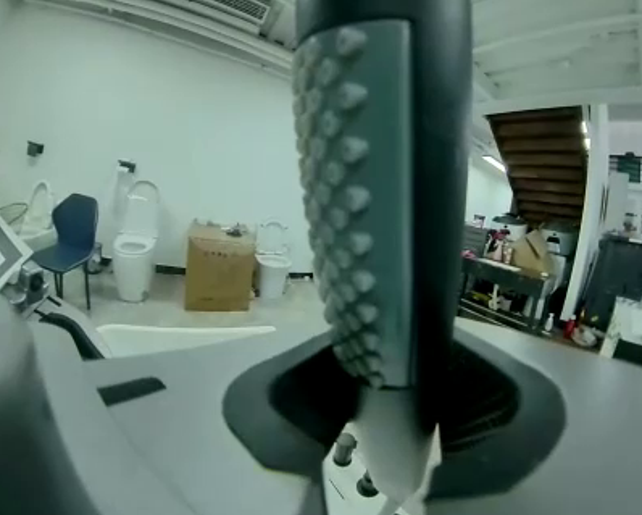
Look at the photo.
Next, the distance between the surface at x=300, y=218 and the surface at x=194, y=194. Measure in meters. -> roughly 1.28 meters
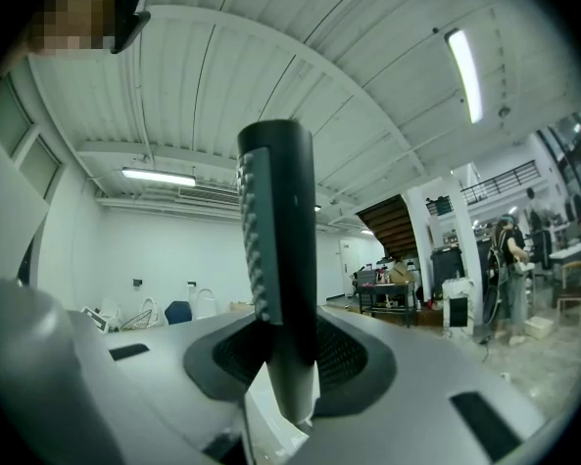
Next, the distance between the surface at x=404, y=202 and the surface at x=368, y=208. Measure in meters. -> roughly 0.92 meters
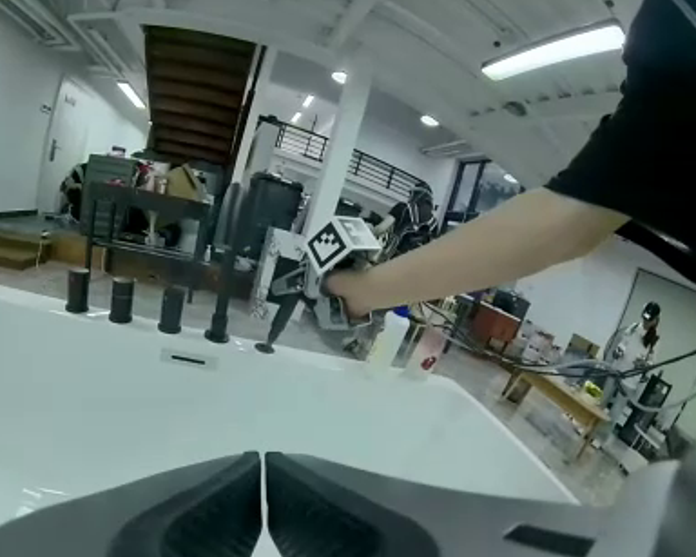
Next, the distance between the surface at x=350, y=314 and the surface at x=149, y=322. Measure in meters. -> roughly 0.39 meters
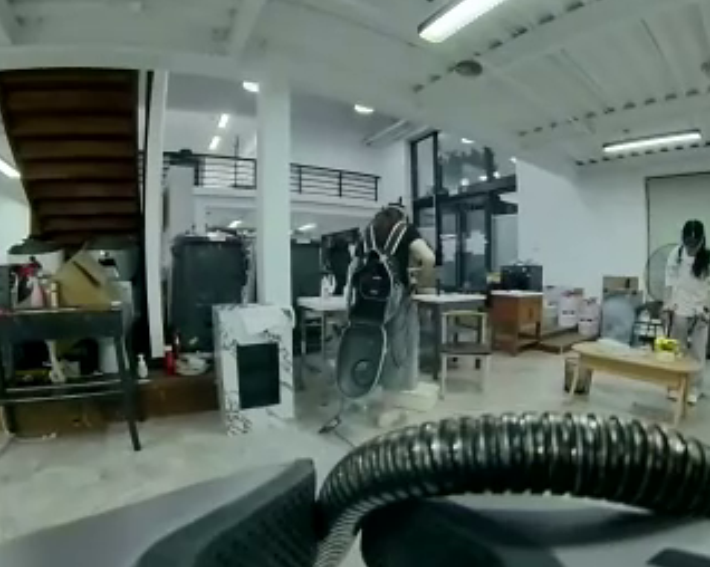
Next, the distance between the surface at x=199, y=382 and the surface at x=213, y=324. Measure in meters. -> roughly 0.44 meters
